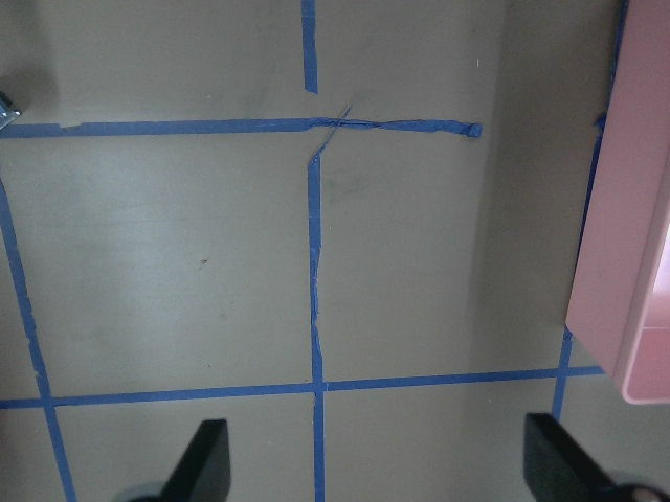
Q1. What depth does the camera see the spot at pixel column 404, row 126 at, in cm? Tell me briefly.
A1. It's roughly 38.1 centimeters from the lens.

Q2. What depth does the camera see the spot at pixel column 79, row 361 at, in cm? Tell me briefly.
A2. It's roughly 42.1 centimeters from the lens.

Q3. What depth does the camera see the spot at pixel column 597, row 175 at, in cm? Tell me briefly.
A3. It's roughly 40.0 centimeters from the lens.

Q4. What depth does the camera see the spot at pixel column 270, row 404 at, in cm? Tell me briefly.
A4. It's roughly 44.8 centimeters from the lens.

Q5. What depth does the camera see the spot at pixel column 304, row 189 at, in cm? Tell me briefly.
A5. It's roughly 39.0 centimeters from the lens.

